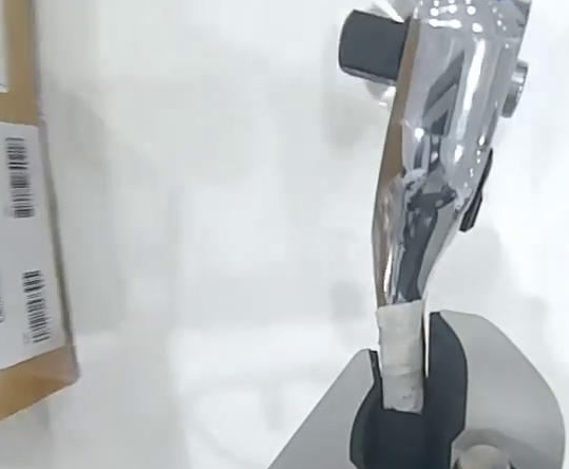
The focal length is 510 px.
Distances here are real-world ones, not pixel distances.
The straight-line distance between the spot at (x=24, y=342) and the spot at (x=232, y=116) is 139 millimeters.
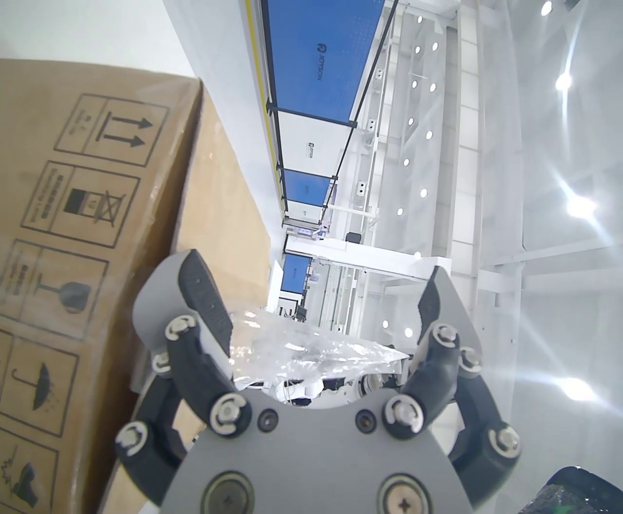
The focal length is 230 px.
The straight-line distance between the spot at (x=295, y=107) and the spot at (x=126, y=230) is 3293 millimeters.
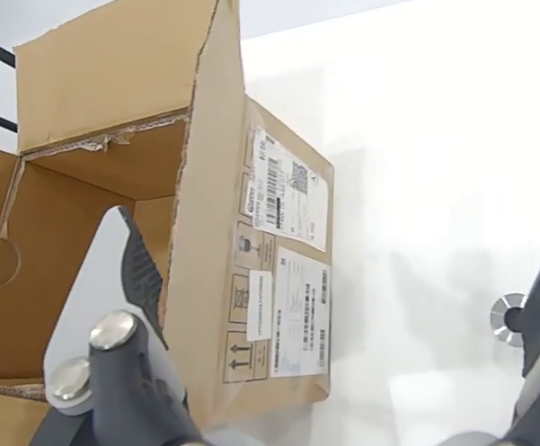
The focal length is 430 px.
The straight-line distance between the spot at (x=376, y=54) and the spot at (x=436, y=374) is 339 millimeters.
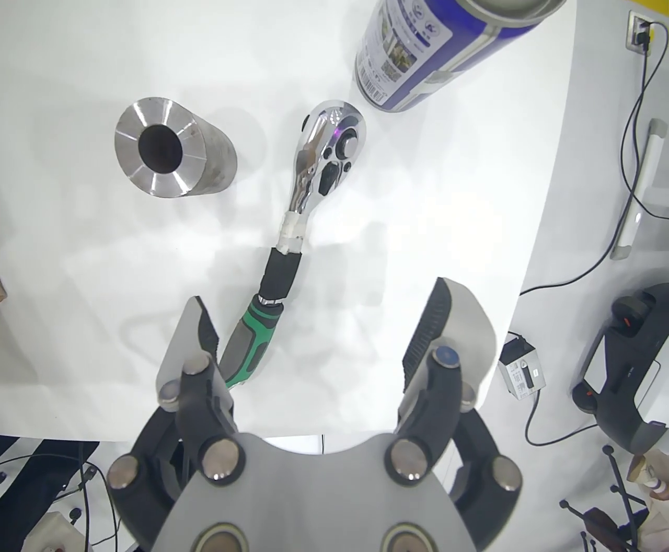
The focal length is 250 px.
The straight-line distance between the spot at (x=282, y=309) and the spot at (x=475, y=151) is 164 millimeters.
